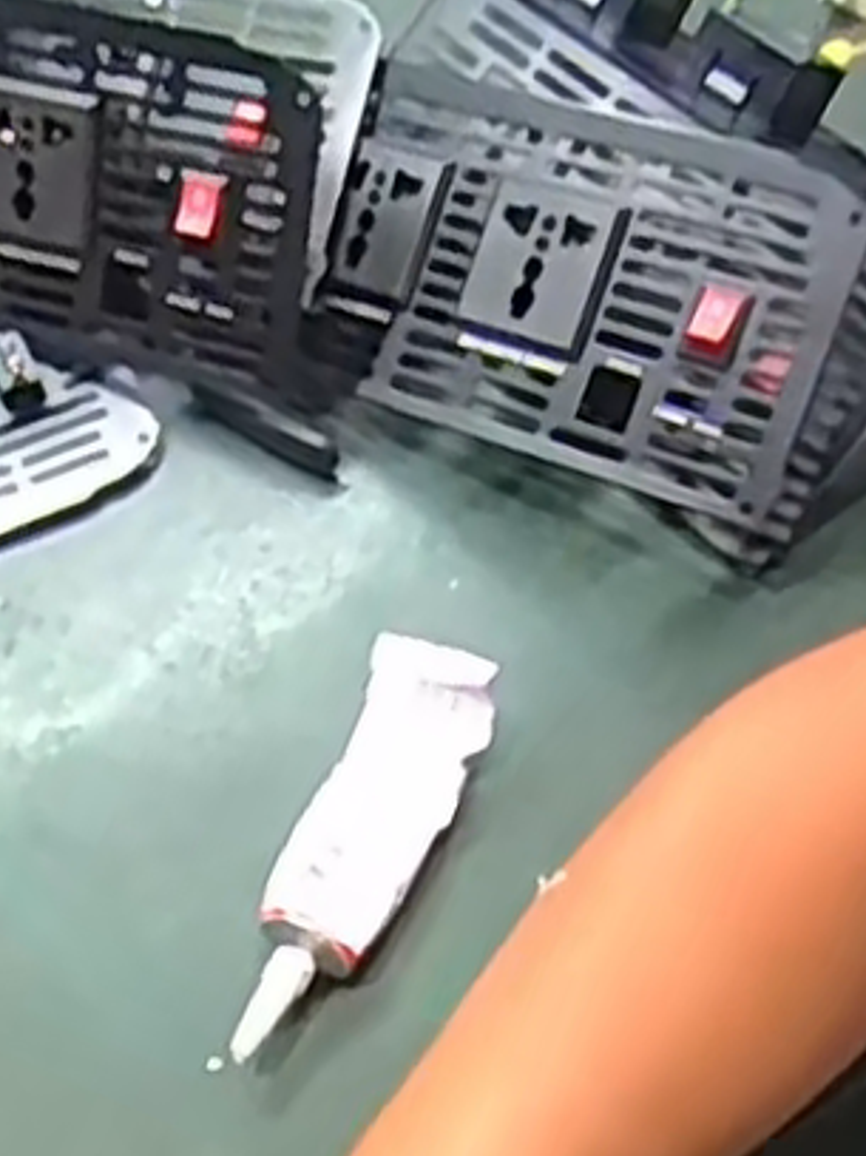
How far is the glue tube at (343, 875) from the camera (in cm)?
44.5
